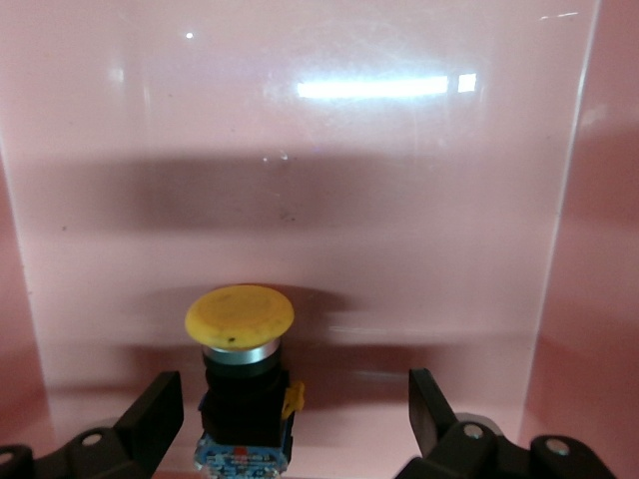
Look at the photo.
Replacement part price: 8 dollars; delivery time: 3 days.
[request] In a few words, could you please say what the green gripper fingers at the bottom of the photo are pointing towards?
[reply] The gripper fingers are black, not green.
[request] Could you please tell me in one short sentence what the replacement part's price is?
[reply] The replacement part's price is 8 dollars.
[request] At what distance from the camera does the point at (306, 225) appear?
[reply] 15.5 cm
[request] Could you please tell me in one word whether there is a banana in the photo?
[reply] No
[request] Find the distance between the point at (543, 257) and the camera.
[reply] 15.3 cm
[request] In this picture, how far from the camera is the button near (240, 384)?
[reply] 14.4 cm
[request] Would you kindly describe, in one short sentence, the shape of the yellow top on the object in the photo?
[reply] The yellow top is round, like a mushroom cap.
